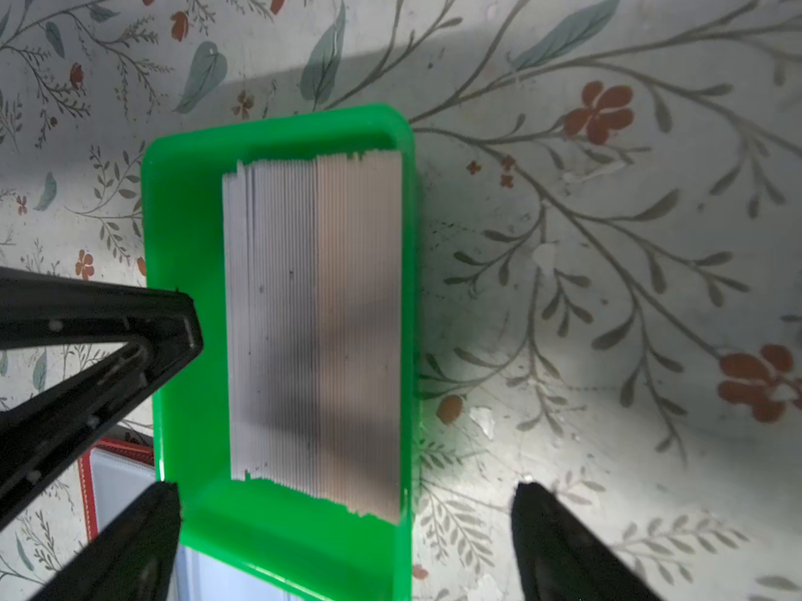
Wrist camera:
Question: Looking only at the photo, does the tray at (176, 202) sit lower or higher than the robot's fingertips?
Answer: In the photo, the tray at (176, 202) appears higher than the robot's fingertips.

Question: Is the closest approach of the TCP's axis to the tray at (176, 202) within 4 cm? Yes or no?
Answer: No.

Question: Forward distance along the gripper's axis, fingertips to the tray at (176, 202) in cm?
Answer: Along the gripper's pointing direction, the tray at (176, 202) lies ahead of the fingertips by 7.5 cm.

